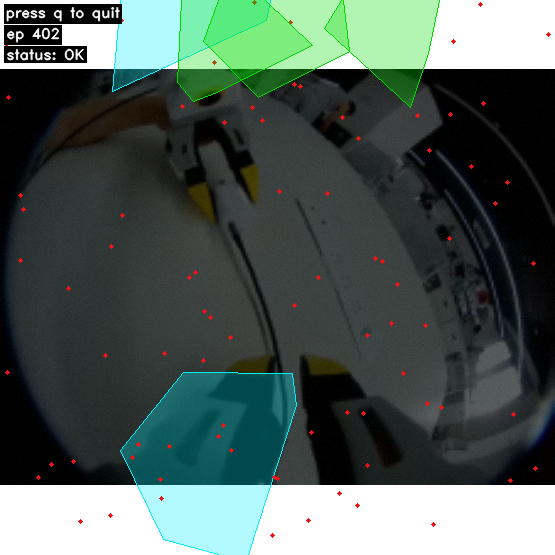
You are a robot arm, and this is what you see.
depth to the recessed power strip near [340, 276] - 273 millimeters.
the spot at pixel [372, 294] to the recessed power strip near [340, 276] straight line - 91 millimeters.
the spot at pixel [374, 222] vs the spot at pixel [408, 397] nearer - The spot at pixel [408, 397].
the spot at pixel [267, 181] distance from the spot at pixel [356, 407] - 327 millimeters.
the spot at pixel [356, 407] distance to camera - 55 millimeters.
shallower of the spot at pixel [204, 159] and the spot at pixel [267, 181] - The spot at pixel [204, 159].
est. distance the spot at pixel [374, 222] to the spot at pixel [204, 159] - 502 millimeters.
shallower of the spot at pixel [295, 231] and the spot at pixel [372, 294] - The spot at pixel [295, 231].
